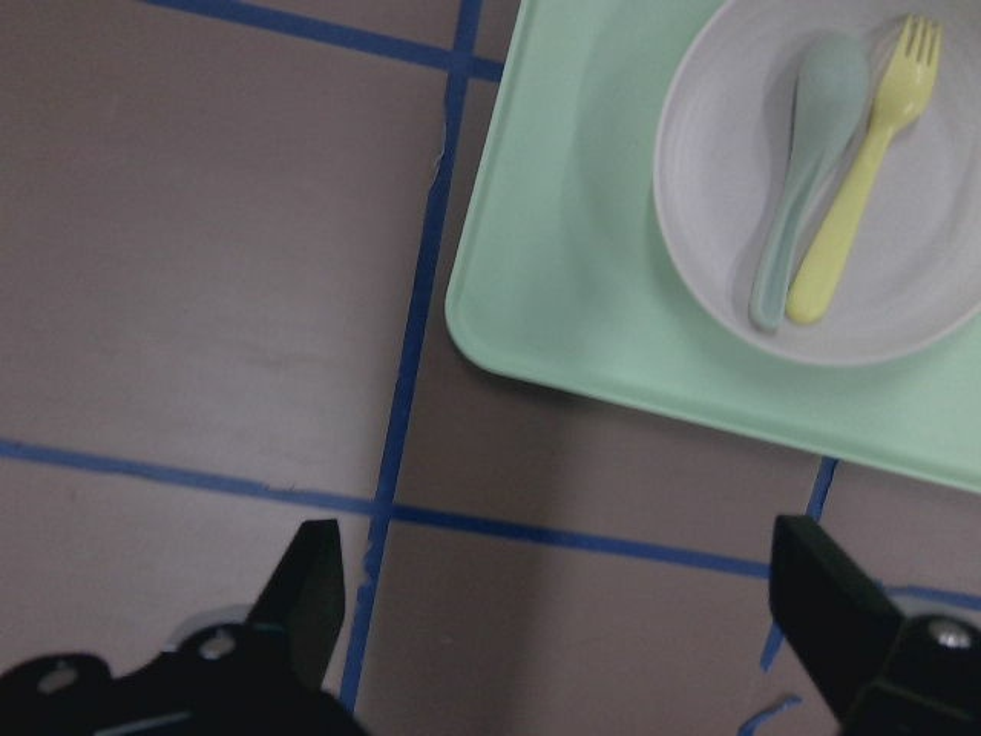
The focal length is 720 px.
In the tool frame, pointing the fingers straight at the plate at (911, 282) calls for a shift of 20 cm to the right and 4 cm up.
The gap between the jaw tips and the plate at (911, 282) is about 31 cm.
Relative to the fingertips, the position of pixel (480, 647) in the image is lower.
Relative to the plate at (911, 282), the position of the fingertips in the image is lower.
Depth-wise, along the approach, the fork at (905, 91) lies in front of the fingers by 22 cm.
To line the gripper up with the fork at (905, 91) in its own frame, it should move 17 cm to the right and 13 cm up.
